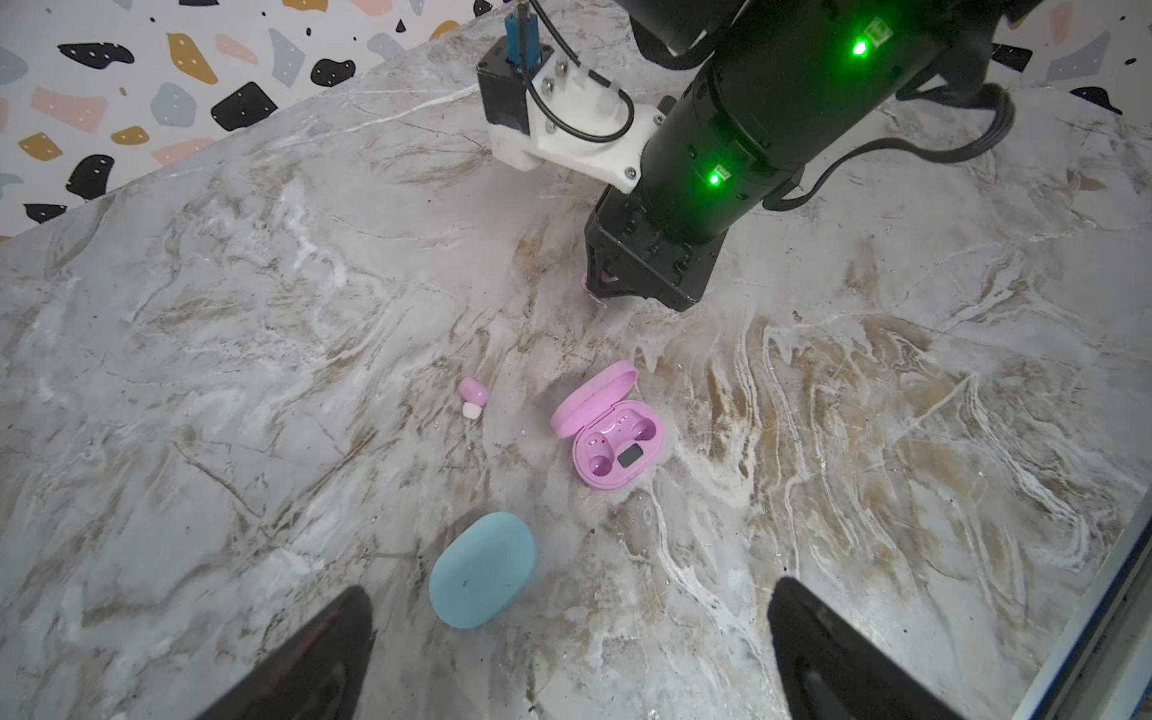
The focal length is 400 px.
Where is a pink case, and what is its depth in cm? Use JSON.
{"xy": [618, 428], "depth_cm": 24.6}
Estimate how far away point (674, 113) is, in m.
0.175
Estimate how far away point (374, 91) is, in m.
0.434
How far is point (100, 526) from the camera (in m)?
0.253
